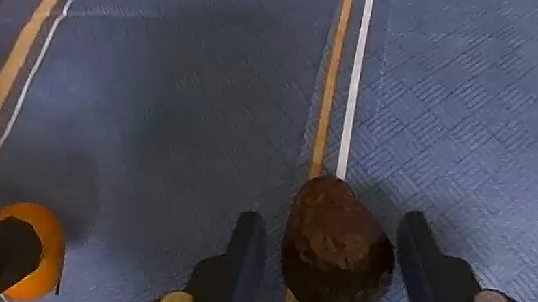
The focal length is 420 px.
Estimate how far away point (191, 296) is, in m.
0.078
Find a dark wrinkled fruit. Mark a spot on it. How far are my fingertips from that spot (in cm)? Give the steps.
Where the fingertips would meet: at (331, 230), depth ≈ 12.9 cm
Dark wrinkled fruit: at (338, 258), depth ≈ 11.4 cm
Ahead = object depth - fingertip depth = 11.4 - 12.9 = -1.5 cm
Right of the fingertips ≈ 0.2 cm
Down from the fingertips ≈ 0.4 cm
Total distance = √(ahead² + right² + down²) = √((-1.5)² + 0.2² + 0.4²) = 1.6 cm
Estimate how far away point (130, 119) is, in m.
0.183
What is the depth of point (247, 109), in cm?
17.1
